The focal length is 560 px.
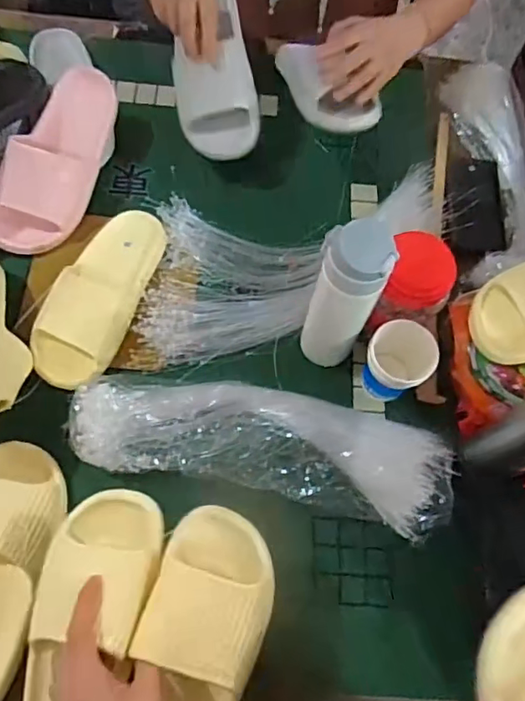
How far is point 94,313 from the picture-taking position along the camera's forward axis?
2.233 ft

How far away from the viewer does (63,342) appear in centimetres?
65.7

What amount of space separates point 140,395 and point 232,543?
204 millimetres

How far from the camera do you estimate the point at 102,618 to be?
45.1cm

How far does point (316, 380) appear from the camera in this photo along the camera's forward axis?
0.695m

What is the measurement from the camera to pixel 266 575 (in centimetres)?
48.8

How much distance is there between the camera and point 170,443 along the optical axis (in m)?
0.621

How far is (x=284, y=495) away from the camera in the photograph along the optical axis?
0.631 metres

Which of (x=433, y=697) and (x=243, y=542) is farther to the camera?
(x=433, y=697)

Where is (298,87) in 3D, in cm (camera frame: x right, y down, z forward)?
(4.9, -35.1, 74.3)

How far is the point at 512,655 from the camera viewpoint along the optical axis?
372 mm

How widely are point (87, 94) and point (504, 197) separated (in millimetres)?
604

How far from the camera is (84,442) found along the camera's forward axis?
23.42 inches

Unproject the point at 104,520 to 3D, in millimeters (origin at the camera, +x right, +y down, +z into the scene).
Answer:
(-138, 148, 485)

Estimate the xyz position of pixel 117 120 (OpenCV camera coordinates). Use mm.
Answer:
(-201, -319, 772)

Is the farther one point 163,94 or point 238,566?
point 163,94

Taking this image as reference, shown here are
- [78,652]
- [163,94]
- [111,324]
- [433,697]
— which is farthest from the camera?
[163,94]

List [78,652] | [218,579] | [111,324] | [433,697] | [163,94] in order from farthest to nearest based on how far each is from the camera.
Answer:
[163,94]
[111,324]
[433,697]
[218,579]
[78,652]

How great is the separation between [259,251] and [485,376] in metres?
0.326

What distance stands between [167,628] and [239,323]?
347mm

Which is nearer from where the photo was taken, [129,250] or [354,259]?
[354,259]

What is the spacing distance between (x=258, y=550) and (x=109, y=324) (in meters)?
0.338

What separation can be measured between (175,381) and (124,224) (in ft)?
0.721
